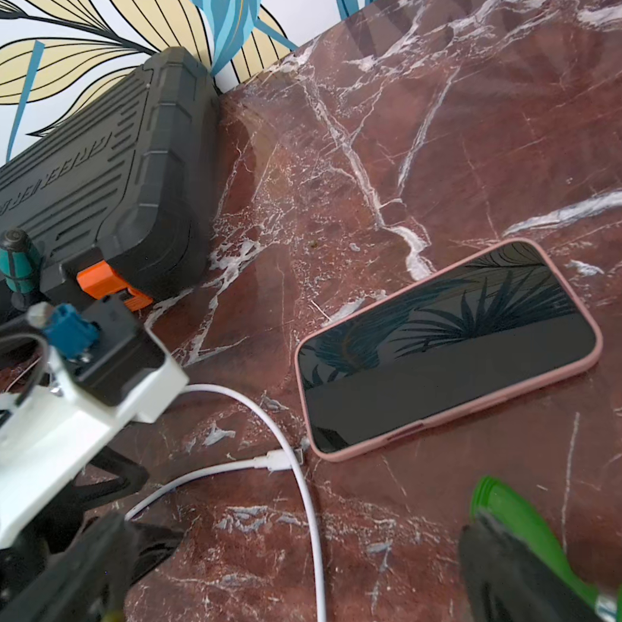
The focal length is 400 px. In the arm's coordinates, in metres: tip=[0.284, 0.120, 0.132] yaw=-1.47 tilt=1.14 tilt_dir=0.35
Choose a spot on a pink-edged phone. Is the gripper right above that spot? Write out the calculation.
Pink-edged phone: at (488, 330)
Spot straight below the gripper: (422, 568)
Gap right in the image: about 0.054 m
Gap up in the image: about 0.095 m
Image right, in the arm's axes = (cos(yaw), sin(yaw)) = (cos(-1.47), sin(-1.47)) = (0.101, -0.995)
Image up, in the arm's axes = (-sin(yaw), cos(yaw)) = (0.995, 0.101)
Move = gap right * image right + gap up * image up = 0.054 * (0.101, -0.995) + 0.095 * (0.995, 0.101) = (0.100, -0.044) m
New position = tip + move = (0.284, 0.120) + (0.100, -0.044) = (0.384, 0.076) m
Length of the move = sqrt(0.100^2 + (-0.044)^2) = 0.109 m
Lined up (within 0.02 m)? 0.109 >= 0.02, so no
